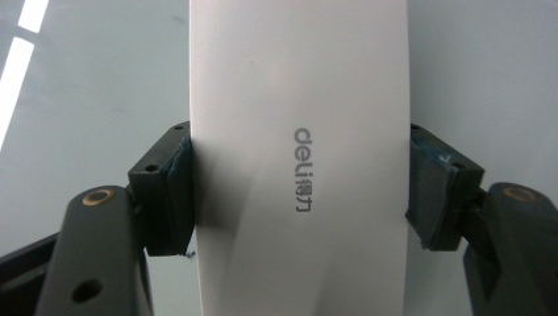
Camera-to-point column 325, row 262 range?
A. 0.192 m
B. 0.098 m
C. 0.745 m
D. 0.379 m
B. 0.098 m
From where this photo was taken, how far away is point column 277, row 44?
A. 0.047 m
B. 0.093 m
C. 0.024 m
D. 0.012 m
B. 0.093 m
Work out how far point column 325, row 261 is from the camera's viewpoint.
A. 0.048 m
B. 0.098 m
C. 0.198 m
B. 0.098 m
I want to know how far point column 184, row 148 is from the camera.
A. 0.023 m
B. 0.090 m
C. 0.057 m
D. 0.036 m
B. 0.090 m
